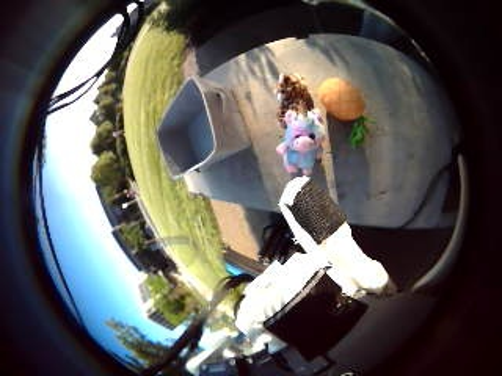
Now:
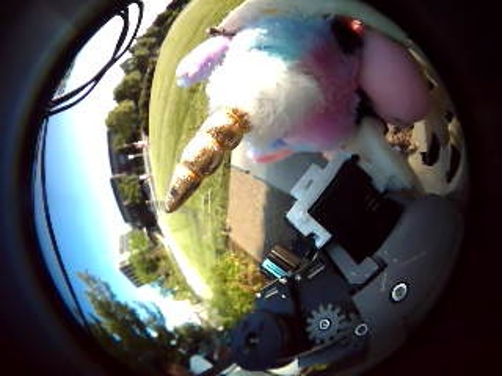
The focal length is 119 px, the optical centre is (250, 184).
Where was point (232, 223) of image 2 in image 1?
[229, 240]
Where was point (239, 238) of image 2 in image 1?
[240, 251]
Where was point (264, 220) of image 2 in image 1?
[250, 228]
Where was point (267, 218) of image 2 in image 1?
[252, 226]
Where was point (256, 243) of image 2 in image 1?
[254, 251]
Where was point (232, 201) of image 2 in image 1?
[221, 220]
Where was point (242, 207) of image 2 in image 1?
[230, 223]
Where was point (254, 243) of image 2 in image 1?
[253, 251]
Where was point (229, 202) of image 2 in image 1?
[219, 222]
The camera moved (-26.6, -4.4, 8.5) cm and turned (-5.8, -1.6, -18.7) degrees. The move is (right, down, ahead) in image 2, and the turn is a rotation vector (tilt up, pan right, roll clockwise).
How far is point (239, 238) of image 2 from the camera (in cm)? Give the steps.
Match in image 1: (240, 251)
Lens distortion: too large to triangulate
Depth by eye ≈ 187.8 cm
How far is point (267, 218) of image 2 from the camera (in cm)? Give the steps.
Match in image 1: (252, 226)
Lens distortion: small
Corrected for the turn = (252, 226) rotated by (5.8, 1.6, 18.7) degrees = (244, 212)
Parallax in x = 244 − 267 = -23 px
Pixels from centre = 244 − 250 = -6 px
Depth = (focal length × move right − pixels from centre × move ahead) ÷ parallax = (119 × (-26.6) − (-6) × 8.5) ÷ (-23) = (-3165.4 − (-51)) ÷ (-23) = -3114.4 ÷ (-23) = 135.4 cm
